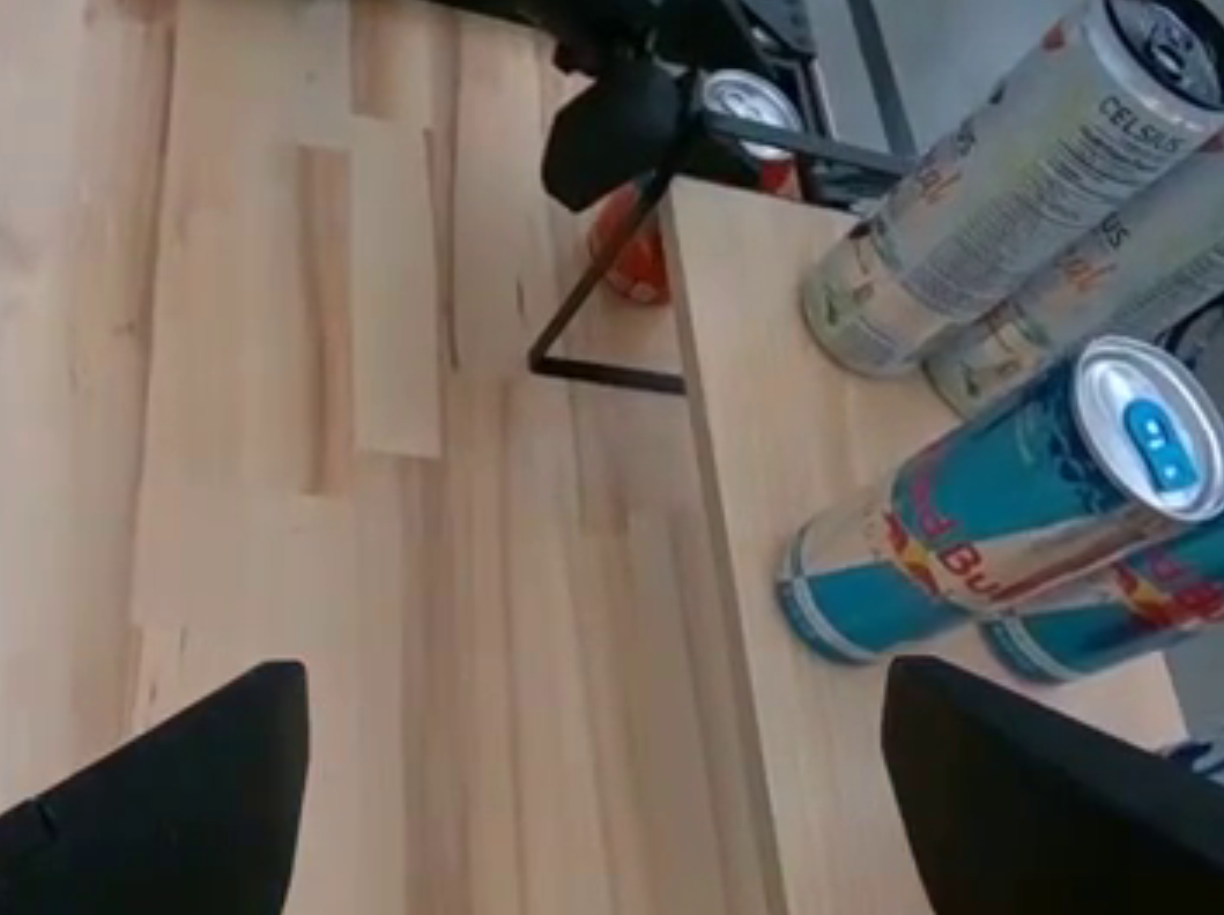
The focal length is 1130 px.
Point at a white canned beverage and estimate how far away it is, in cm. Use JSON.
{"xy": [1125, 84], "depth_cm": 32.2}
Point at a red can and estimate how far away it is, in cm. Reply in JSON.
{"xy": [740, 88], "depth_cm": 53.5}
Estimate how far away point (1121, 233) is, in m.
0.371
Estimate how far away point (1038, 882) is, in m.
0.082
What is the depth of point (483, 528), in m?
0.526
